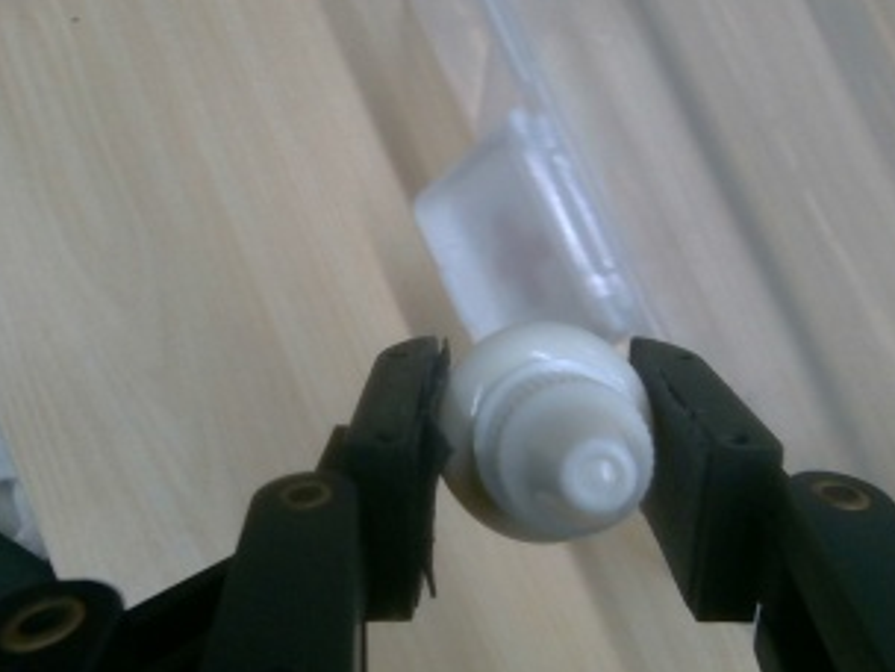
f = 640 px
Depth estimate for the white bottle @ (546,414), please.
7.8cm, roughly.

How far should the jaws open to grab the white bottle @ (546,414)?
It measures about 2.6cm.

